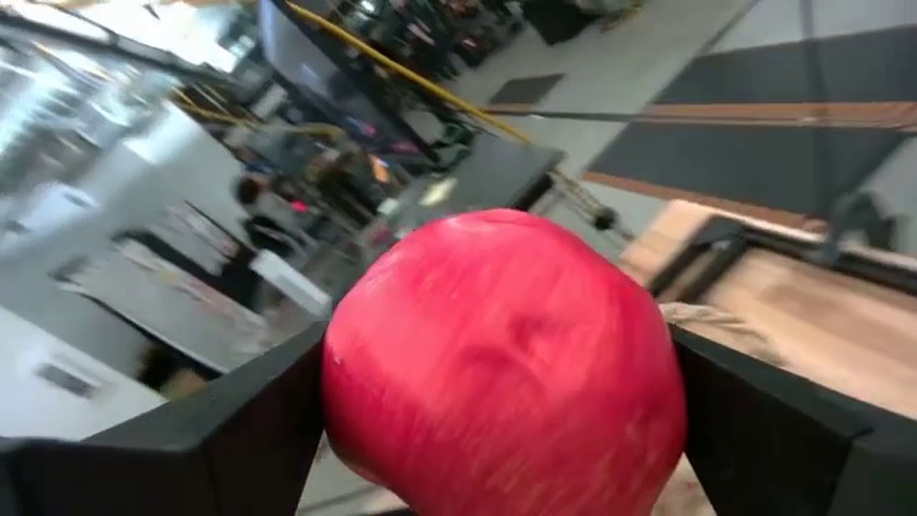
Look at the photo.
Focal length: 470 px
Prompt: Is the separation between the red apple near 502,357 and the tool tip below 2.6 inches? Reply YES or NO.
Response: YES

